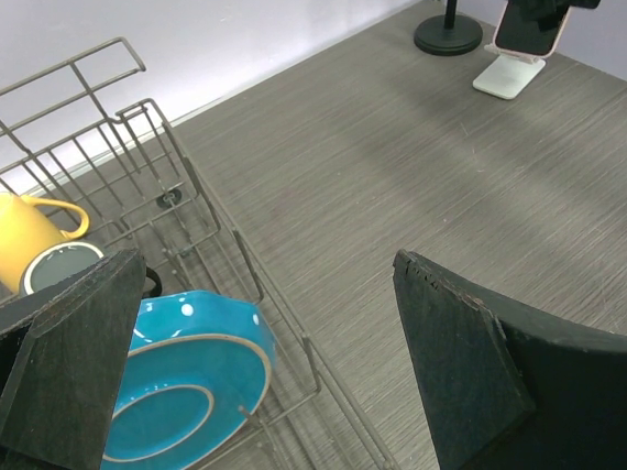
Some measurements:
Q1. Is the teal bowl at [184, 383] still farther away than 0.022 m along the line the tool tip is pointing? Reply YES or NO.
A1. NO.

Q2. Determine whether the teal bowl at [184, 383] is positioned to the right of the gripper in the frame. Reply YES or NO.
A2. NO.

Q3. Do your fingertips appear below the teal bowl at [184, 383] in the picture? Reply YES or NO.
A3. NO.

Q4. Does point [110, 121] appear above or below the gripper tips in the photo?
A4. Above.

